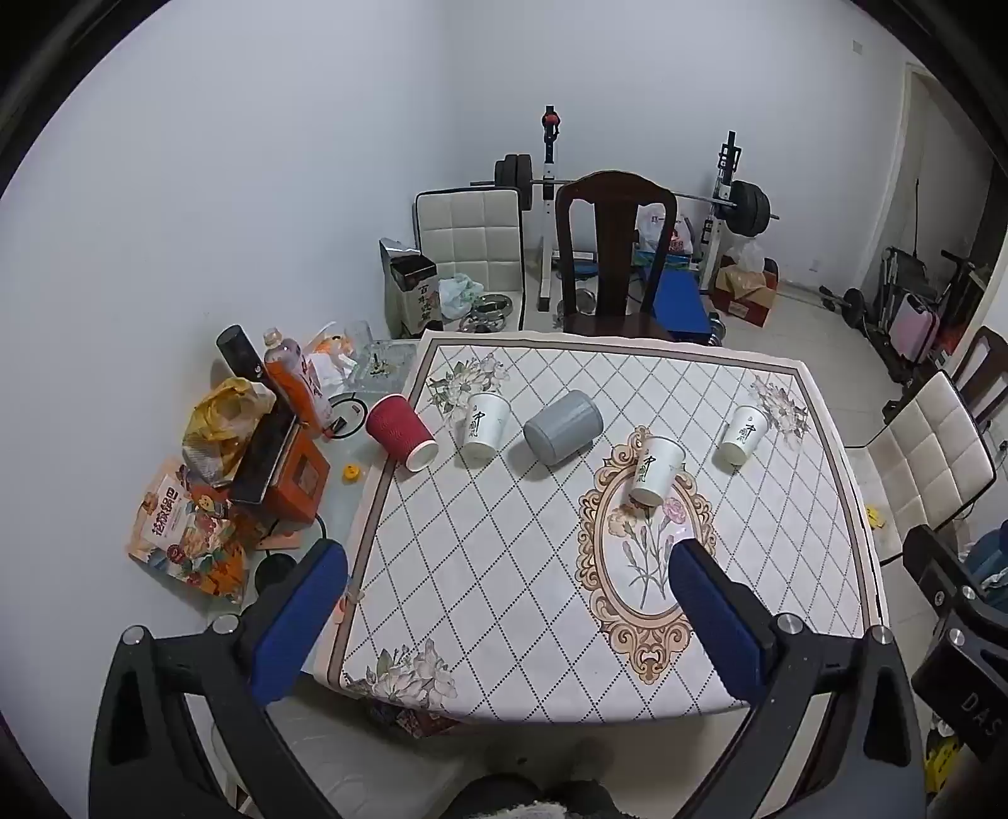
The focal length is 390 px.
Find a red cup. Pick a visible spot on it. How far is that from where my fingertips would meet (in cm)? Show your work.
Where the fingertips would meet: pixel (506, 528), depth: about 13.1 cm
Red cup: pixel (394, 424), depth: about 59.2 cm
Ahead = object depth - fingertip depth = 59.2 - 13.1 = 46.1 cm
Right of the fingertips: about -17.8 cm
Down from the fingertips: about -3.9 cm
Distance = sqrt(ahead^2 + right^2 + down^2) = sqrt(46.1^2 + (-17.8)^2 + (-3.9)^2) = 49.6 cm
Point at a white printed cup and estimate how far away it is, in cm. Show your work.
Pixel: (659, 458)
Edge pixels: (645, 506), (668, 438)
Apparent span = sqrt((668 - 645)^2 + (506 - 438)^2) = 72 px
Real span: about 10.7 cm
Distance from the camera = focal length * real span / apparent span = 390 * 10.7 / 72 = 58.0 cm
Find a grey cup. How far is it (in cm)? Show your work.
Pixel: (565, 424)
Edge pixels: (530, 448), (595, 406)
Apparent span = sqrt((595 - 530)^2 + (448 - 406)^2) = 77 px
Real span: about 12.0 cm
Distance from the camera = focal length * real span / apparent span = 390 * 12.0 / 77 = 60.8 cm
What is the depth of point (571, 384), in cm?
72.5
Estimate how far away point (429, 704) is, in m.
0.398
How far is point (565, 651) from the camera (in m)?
0.438
